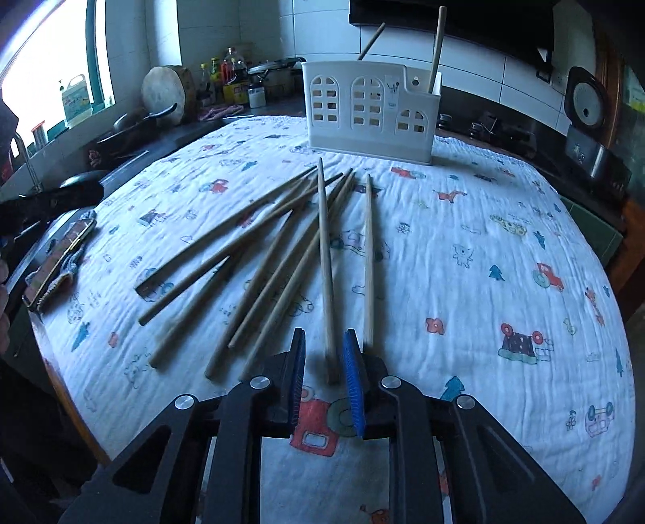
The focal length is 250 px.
> Depth comparison between the spot at column 276, row 235 and the spot at column 411, row 156: which is farther?
a) the spot at column 411, row 156
b) the spot at column 276, row 235
a)
> Depth comparison between the spot at column 198, row 195 and the spot at column 452, row 366: which is farther?
a) the spot at column 198, row 195
b) the spot at column 452, row 366
a)
> Depth comparison between the spot at column 212, row 161 and the spot at column 335, row 300: which is farther?
a) the spot at column 212, row 161
b) the spot at column 335, row 300
a)
> what is distance of the spot at column 433, row 328 to the camera
a) 19 in
b) 8 in
c) 5 in
d) 12 in
c)
> How far from the spot at column 198, row 195 is the spot at column 212, row 161?
a) 5 in
b) 3 in
a)
> Could you tell me how far apart the spot at column 433, row 328 and the spot at column 276, row 235 really are?
a) 3 in
b) 5 in
b)
> Give an estimate of the distance between the spot at column 411, row 156 and the spot at column 335, row 300.
a) 10 in
b) 16 in
a)
